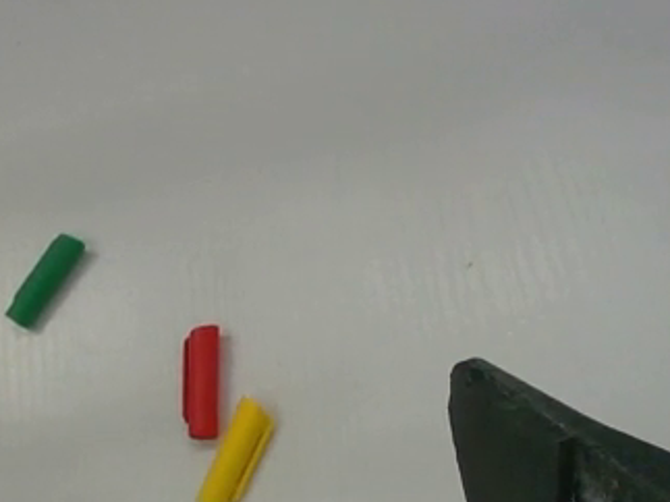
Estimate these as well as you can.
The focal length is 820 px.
**With y measured upward from the image's bottom edge, which of the yellow cap @ (225, 488) or the red cap @ (206, 339) comes first when sorting by y descending?**
the red cap

**Starting at the green cap @ (52, 270) in the picture, which horizontal direction leads away from the yellow cap @ (225, 488), right or left?**
left

**If the arm swaps the places of the green cap @ (52, 270) and the red cap @ (206, 339), which way does the red cap @ (206, 339) travel in the image, left or right?**
left

**Would it be wrong to say the yellow cap @ (225, 488) is in the right half of the picture?**
yes

